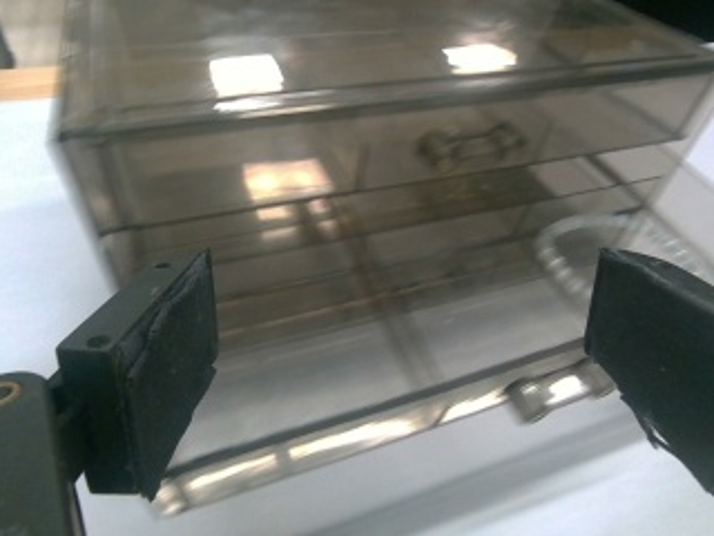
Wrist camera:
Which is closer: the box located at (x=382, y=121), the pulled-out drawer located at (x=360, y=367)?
box

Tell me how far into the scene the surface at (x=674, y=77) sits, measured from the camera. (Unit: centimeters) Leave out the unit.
17.7

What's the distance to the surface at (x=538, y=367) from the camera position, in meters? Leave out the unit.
0.136

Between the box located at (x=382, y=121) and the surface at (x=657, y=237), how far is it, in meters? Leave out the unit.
0.147

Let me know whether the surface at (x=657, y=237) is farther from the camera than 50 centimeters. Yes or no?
no

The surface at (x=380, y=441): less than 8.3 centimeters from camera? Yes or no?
no

